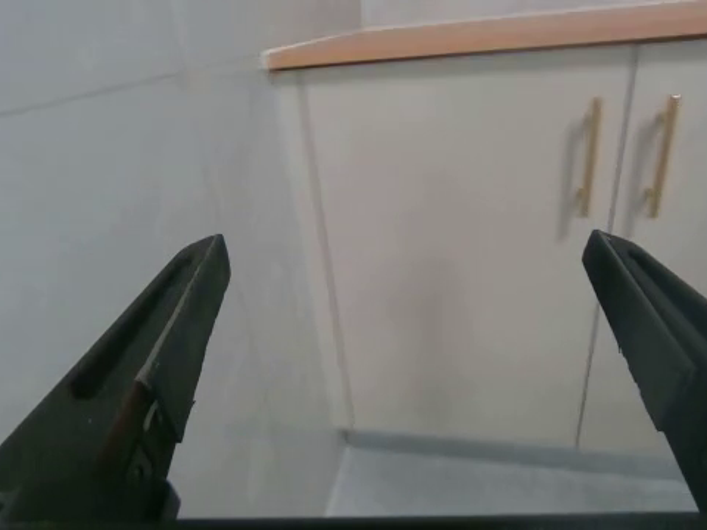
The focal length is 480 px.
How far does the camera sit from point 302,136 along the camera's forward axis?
0.66 meters

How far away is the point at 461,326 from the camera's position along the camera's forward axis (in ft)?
2.46

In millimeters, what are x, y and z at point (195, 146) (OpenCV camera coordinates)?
(-173, -130, 537)

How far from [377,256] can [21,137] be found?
1.515 feet

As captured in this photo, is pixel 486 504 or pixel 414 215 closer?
pixel 414 215

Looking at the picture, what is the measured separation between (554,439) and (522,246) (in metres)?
0.39

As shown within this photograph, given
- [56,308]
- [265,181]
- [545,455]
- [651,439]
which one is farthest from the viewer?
[545,455]

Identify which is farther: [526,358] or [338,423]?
[338,423]

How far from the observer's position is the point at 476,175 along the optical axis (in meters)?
0.63

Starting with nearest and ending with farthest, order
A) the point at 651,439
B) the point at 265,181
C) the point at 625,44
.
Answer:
the point at 625,44
the point at 265,181
the point at 651,439

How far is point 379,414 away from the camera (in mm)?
885

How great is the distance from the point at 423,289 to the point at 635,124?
0.35 metres

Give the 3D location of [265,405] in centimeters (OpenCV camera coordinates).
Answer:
(-12.3, 19.9, 68.1)

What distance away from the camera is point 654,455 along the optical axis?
798mm

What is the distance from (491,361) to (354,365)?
9.14 inches

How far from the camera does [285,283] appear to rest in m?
0.71

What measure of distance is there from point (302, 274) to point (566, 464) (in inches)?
25.71

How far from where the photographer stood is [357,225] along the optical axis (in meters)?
0.70

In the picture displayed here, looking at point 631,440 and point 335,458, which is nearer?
point 631,440

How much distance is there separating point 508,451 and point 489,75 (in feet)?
2.35

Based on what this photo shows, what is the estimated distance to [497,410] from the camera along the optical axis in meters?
0.82

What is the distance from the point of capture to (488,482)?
0.92 m

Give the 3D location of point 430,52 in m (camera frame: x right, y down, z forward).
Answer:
(0.092, -0.251, 0.565)
